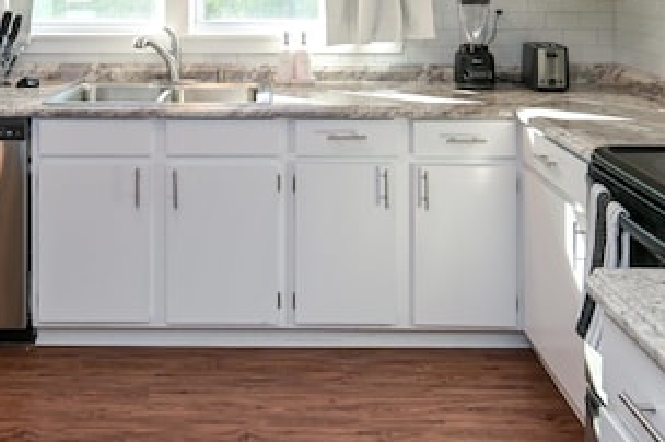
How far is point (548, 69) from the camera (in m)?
4.391
